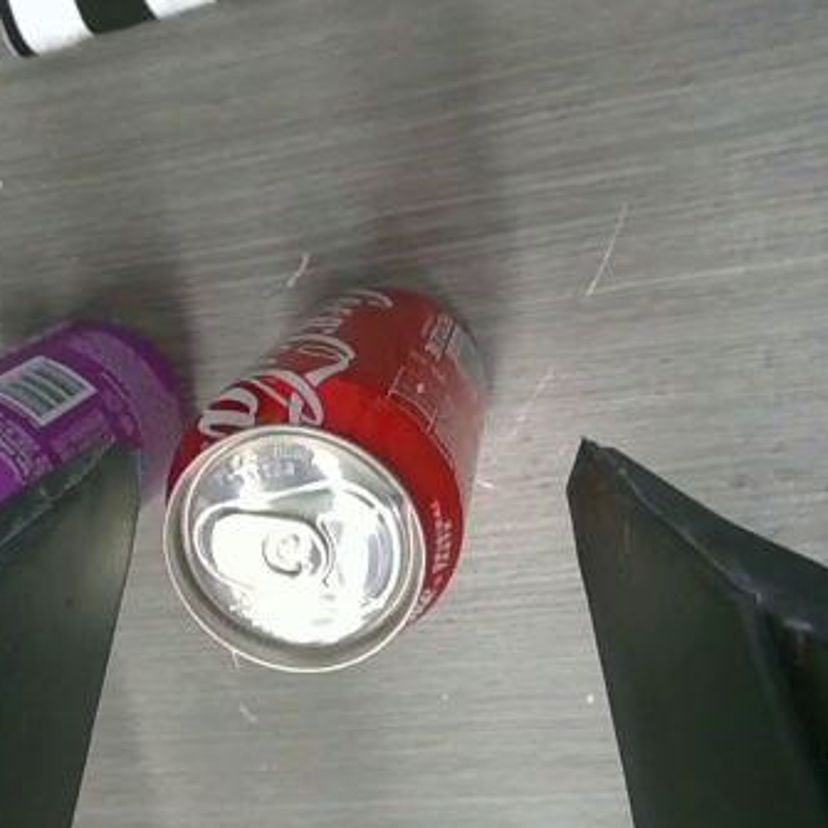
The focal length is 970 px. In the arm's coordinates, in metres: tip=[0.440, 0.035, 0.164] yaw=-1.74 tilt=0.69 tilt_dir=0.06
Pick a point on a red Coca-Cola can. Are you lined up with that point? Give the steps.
Red Coca-Cola can: at (320, 478)
Going straight down, the gripper lands at: (412, 364)
Error right in the image ≈ -0.013 m
Error up in the image ≈ -0.016 m
Image right, in the arm's axes = (cos(yaw), sin(yaw)) = (cos(-1.74), sin(-1.74)) = (-0.168, -0.986)
Image up, in the arm's axes = (-sin(yaw), cos(yaw)) = (0.986, -0.168)
Move = error right · image right + error up · image up = -0.013 · (-0.168, -0.986) + (-0.016) · (0.986, -0.168) = (-0.014, 0.016) m
New position = tip + move = (0.440, 0.035) + (-0.014, 0.016) = (0.426, 0.051) m
Distance to move = √((-0.014)² + 0.016²) = 0.021 m
Lined up (within 0.02 m)? 0.021 ≥ 0.02, so no
